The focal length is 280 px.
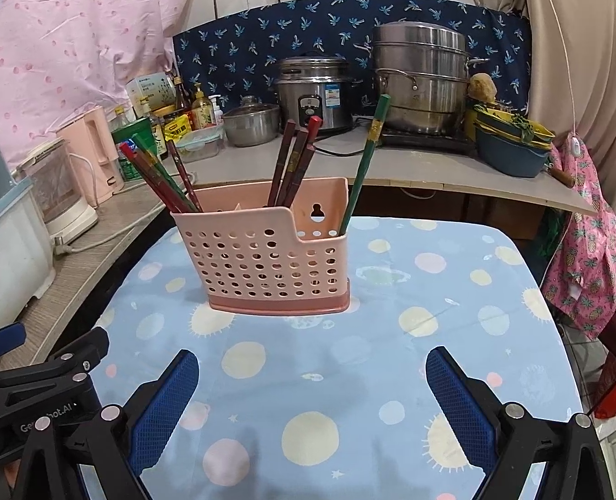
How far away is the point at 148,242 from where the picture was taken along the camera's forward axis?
54.4 centimetres

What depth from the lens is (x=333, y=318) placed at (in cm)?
32.3

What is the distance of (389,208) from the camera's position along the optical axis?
2.219 ft

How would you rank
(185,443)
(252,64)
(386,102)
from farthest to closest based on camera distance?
(252,64) → (185,443) → (386,102)

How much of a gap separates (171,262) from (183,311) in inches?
5.05

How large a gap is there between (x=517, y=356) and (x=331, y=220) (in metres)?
0.27

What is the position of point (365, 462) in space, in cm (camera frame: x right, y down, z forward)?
(4.9, 18.0, 18.7)

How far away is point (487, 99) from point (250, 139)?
0.75 m

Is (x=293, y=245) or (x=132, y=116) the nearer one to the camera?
(x=293, y=245)

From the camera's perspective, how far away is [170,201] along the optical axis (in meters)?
0.26

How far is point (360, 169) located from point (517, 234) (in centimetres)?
72.1

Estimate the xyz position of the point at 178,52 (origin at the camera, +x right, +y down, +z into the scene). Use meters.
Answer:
(-0.559, -0.871, 0.914)

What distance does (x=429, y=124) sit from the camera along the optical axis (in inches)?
25.87

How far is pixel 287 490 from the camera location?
173 millimetres

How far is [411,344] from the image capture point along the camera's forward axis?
27.9cm

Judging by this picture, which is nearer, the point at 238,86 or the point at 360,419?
the point at 360,419

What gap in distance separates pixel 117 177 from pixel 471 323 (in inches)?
32.48

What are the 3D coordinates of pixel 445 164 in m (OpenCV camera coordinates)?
(0.335, -0.216, 0.619)

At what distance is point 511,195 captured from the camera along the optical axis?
1.655 ft

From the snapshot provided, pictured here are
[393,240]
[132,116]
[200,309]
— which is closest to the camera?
[200,309]

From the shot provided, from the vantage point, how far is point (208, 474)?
0.18m

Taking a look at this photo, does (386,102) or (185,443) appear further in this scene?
(185,443)

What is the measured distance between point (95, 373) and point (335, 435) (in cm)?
31.6
